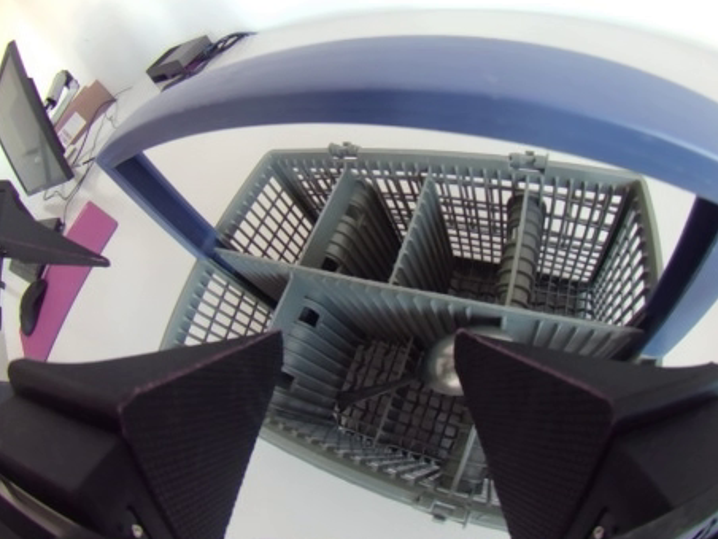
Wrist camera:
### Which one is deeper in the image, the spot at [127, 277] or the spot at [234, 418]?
the spot at [127, 277]

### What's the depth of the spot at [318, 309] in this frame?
approximately 200 mm

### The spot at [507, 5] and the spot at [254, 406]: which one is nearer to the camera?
the spot at [254, 406]

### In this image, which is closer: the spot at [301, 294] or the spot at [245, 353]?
the spot at [245, 353]

